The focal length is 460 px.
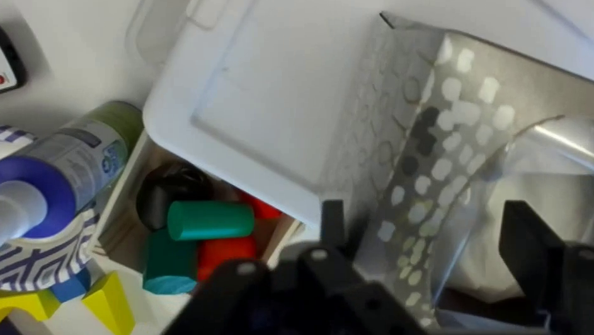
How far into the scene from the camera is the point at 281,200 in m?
0.275

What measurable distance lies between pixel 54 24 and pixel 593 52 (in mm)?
369

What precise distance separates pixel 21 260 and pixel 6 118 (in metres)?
0.127

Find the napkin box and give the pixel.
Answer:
[536, 82]

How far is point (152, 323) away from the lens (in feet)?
1.535

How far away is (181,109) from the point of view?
256mm

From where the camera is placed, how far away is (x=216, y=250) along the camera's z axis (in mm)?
380

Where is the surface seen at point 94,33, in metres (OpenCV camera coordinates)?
(-0.154, -0.102, 0.371)

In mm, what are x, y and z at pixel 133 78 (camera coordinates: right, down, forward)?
(-129, -70, 381)

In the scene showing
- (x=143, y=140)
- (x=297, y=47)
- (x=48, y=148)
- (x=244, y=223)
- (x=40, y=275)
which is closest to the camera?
(x=297, y=47)

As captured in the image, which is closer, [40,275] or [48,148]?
[48,148]

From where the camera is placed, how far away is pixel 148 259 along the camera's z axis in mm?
357

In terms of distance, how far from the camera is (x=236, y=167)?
268mm

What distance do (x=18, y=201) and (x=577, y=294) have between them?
0.255 m

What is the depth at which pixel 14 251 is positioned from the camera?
1.432 ft

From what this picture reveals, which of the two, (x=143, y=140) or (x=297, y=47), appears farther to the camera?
(x=143, y=140)

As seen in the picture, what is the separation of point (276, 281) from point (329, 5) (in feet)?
0.529

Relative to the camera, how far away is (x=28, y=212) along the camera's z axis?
25.2 cm

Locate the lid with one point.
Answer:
(303, 66)
